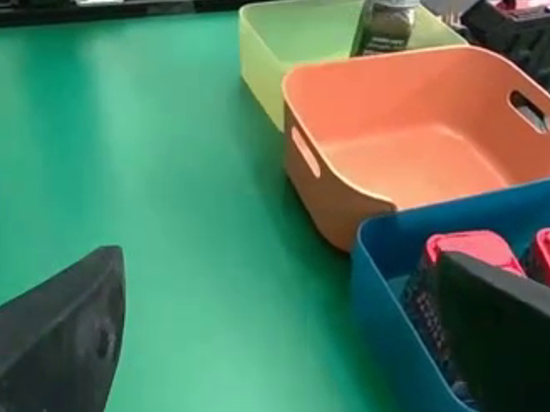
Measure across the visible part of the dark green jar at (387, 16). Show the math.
Physical size ≈ 4.6 cm
Edges: (362, 10), (413, 23)
Size in the image = √((413 − 362)² + (23 − 10)²) = 53 px
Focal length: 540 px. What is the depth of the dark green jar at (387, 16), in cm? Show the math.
Distance from the camera = focal length × physical size / size in the image = 540 × 4.6 / 53 = 46.9 cm
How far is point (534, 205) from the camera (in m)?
0.379
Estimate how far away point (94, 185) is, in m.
0.430
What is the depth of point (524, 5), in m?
1.933
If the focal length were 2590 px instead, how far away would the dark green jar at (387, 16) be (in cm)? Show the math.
Distance from the camera = focal length × physical size / size in the image = 2590 × 4.6 / 53 = 224.8 cm
